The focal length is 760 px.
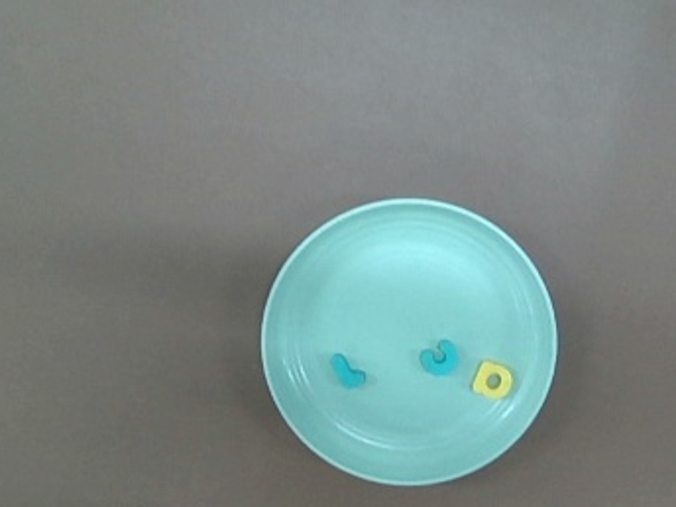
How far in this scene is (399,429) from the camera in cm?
53.5

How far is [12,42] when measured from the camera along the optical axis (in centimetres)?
52.5

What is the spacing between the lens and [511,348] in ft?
1.702

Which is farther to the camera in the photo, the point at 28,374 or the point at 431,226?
the point at 28,374

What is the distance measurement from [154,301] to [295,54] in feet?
0.644

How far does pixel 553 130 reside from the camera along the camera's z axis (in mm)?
505

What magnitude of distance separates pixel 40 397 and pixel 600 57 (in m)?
0.456

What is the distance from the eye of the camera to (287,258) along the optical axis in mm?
531

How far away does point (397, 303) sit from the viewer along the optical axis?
524mm

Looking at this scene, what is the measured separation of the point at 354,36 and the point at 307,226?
0.130 metres

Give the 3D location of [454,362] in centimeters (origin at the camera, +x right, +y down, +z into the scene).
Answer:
(8.2, 7.6, 52.3)

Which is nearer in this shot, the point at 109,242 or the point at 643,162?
the point at 643,162

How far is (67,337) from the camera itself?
0.551m

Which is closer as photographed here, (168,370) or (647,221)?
(647,221)

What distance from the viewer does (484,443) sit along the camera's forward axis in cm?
52.0

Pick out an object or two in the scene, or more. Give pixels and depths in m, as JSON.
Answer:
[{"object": "green plate", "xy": [405, 268], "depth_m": 0.520}]

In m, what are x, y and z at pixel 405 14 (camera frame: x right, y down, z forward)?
(0.045, -0.156, 0.502)

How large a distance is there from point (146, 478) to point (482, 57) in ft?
1.251
